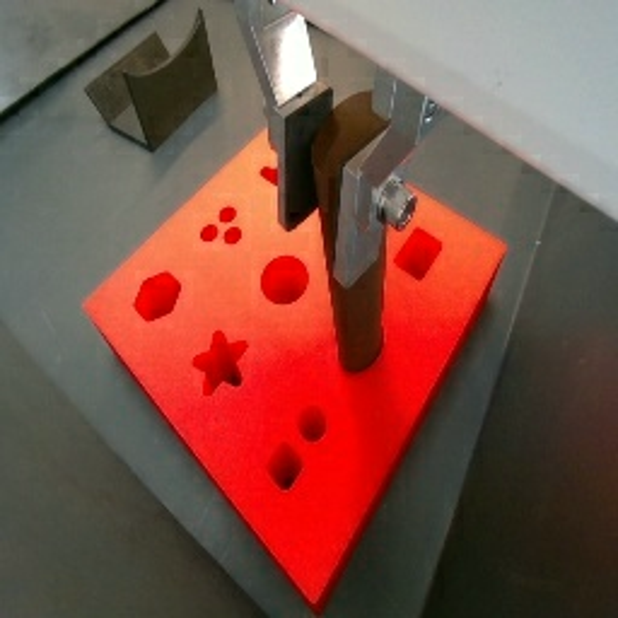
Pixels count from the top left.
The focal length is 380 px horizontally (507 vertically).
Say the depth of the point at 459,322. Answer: roughly 25.2 cm
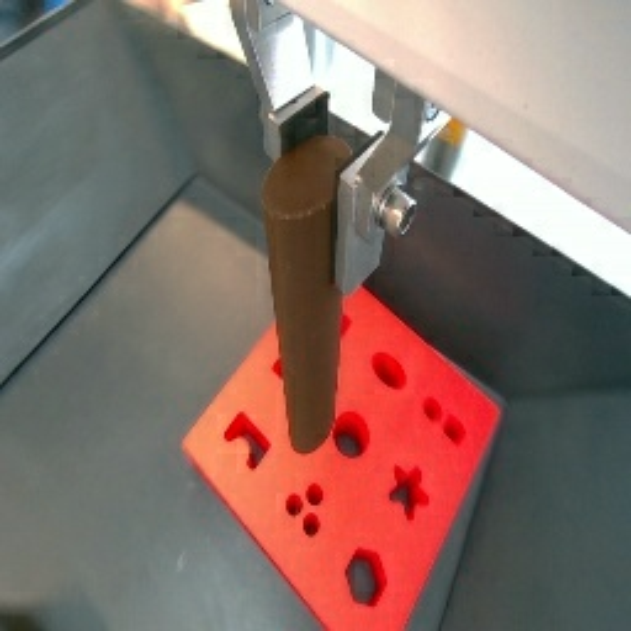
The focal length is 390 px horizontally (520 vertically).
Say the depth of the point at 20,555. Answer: roughly 36.9 cm
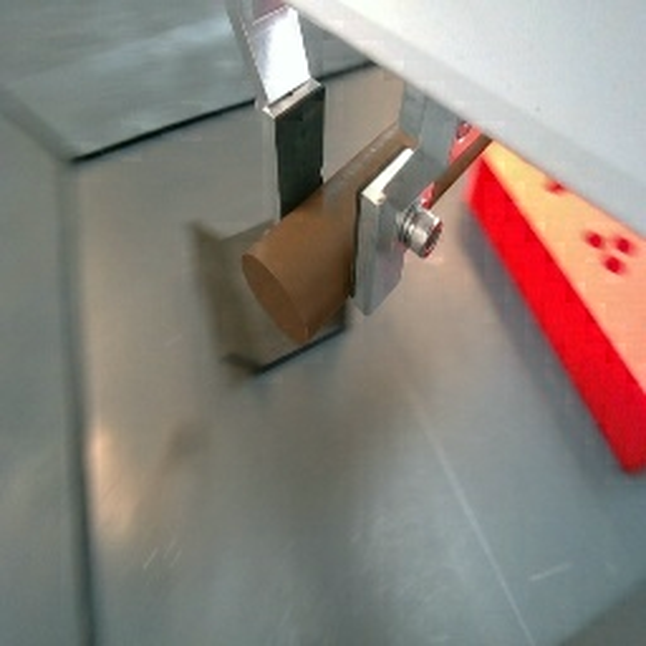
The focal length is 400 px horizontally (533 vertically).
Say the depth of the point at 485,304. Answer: roughly 34.5 cm
